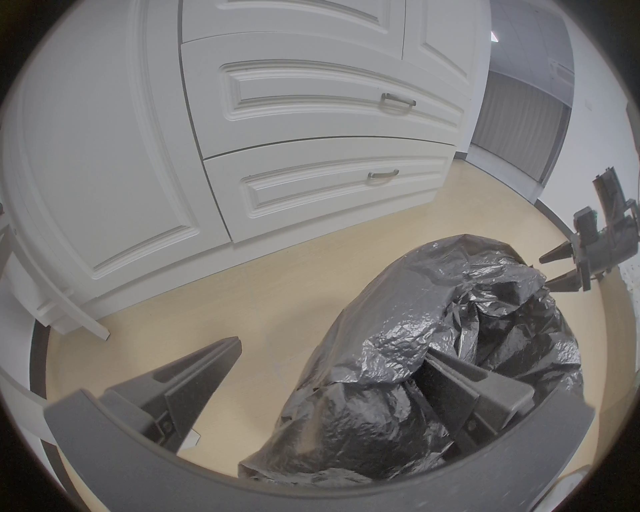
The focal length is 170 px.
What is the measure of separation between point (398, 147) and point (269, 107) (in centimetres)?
33.2

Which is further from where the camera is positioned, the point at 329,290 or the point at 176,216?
the point at 329,290

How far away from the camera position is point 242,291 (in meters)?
0.37

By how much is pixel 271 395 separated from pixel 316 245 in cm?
35.9

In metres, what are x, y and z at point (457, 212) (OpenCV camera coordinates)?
(0.622, -0.196, 0.635)

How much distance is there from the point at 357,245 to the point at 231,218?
0.33 m

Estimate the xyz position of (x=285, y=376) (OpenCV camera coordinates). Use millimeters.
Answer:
(-58, 205, 255)

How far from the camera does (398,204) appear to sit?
56.1 cm

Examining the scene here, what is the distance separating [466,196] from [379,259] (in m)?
0.85

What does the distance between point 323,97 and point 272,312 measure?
413 millimetres

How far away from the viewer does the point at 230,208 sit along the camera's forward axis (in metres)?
0.30

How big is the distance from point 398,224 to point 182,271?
63.5 cm

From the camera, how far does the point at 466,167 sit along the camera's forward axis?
129.7 centimetres

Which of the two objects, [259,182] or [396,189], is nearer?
[259,182]

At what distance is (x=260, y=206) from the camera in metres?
0.33

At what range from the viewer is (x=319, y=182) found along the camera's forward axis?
13.98 inches

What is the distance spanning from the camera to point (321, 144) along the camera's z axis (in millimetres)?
295

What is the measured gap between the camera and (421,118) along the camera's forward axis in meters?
0.34

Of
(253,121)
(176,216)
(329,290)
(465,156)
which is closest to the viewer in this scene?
(253,121)

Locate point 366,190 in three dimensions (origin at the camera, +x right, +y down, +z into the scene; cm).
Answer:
(12.3, -17.5, 43.1)

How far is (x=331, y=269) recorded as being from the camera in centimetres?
41.5

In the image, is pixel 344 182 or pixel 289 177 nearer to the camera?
pixel 289 177

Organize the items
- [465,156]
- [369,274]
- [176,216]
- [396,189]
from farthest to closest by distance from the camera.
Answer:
[465,156], [396,189], [369,274], [176,216]
